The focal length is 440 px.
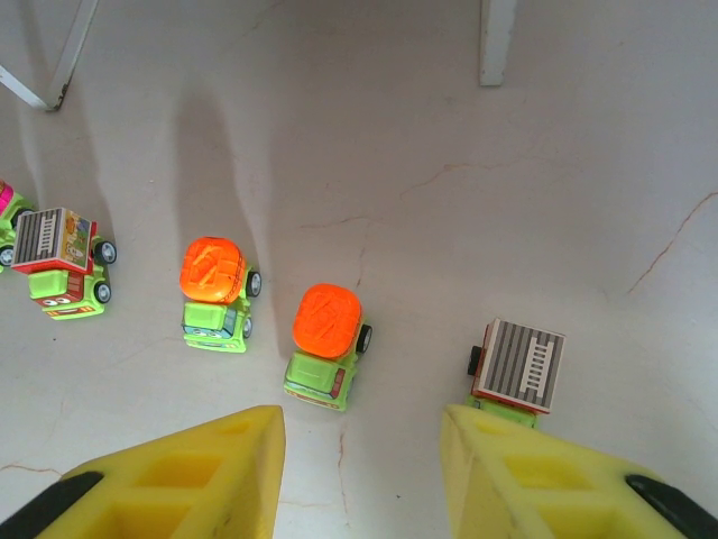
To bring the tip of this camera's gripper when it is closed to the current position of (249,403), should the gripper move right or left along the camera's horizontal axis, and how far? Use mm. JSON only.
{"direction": "left", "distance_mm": 52}

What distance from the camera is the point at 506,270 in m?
0.207

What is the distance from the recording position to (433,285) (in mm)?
211

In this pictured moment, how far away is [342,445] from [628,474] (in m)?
0.147

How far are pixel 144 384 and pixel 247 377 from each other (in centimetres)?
5.5

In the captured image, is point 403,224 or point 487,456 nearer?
point 487,456

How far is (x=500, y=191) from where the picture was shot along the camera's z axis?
0.722ft

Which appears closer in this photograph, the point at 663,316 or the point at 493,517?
the point at 493,517

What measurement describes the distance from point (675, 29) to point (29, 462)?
40.0 centimetres

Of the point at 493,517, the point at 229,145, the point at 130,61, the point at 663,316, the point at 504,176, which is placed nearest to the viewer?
the point at 493,517

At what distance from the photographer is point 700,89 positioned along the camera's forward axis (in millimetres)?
219

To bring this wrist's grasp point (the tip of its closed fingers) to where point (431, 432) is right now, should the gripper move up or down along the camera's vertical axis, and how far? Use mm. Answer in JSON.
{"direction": "down", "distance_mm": 37}

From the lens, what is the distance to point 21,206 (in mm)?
255

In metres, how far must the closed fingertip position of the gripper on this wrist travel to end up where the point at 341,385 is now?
0.093

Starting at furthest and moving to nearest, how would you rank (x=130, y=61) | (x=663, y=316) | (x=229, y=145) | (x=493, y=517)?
(x=130, y=61) > (x=229, y=145) > (x=663, y=316) > (x=493, y=517)

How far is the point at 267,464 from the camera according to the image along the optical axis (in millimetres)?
80

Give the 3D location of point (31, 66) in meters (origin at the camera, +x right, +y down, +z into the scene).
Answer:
(-0.229, -0.143, 0.308)

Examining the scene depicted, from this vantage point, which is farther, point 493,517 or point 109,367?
point 109,367

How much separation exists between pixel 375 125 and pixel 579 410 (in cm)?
17.3

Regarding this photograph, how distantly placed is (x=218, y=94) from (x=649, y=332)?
0.867 feet

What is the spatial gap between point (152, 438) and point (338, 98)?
8.08 inches

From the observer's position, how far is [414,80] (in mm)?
250

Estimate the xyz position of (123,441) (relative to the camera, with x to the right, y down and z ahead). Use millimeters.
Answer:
(-112, 83, 211)

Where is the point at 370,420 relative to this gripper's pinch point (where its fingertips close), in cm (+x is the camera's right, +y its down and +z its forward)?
(0.5, 3.4, 10.2)

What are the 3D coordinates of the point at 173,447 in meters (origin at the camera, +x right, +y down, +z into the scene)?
(-0.030, 0.029, 0.071)

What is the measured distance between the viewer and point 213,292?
0.191 meters

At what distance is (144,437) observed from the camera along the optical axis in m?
0.211
